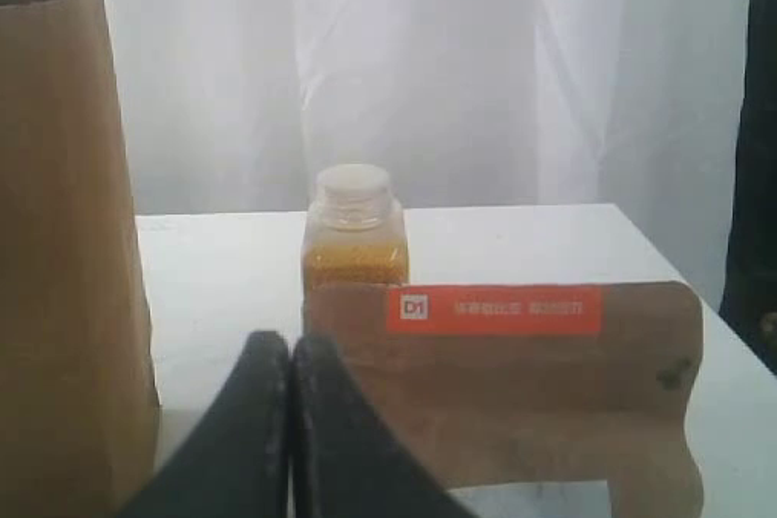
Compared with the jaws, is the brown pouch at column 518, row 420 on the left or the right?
Right
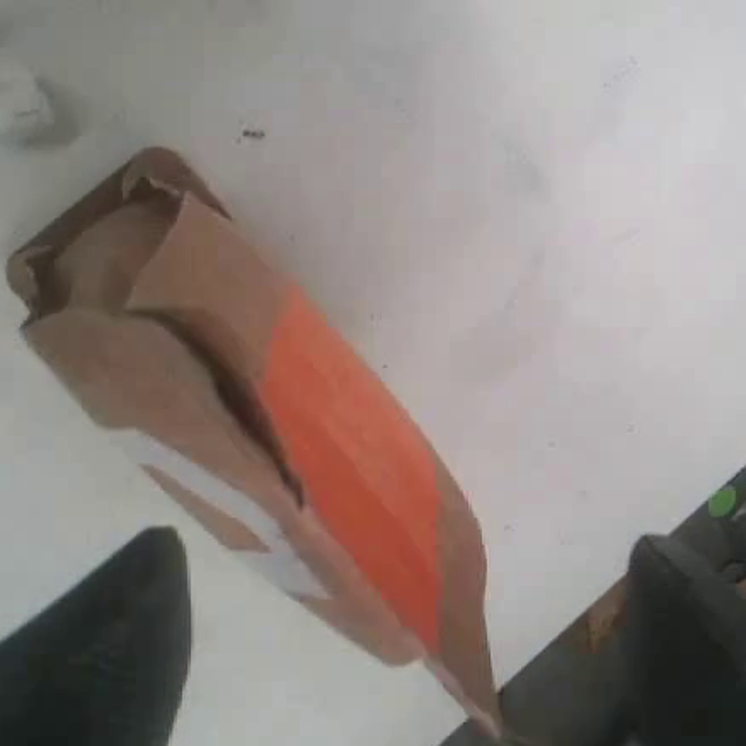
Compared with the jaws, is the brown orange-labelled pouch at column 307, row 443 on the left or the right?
Left
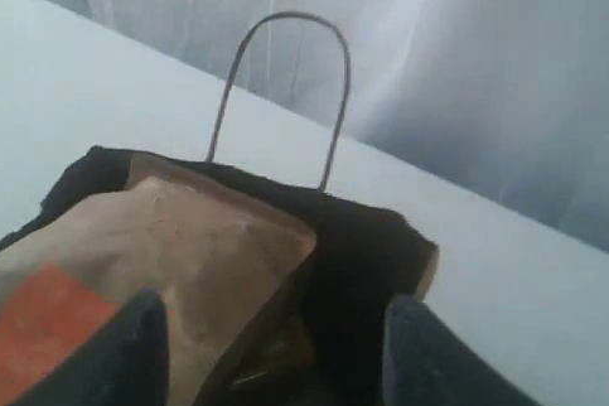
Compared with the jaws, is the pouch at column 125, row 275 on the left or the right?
Left
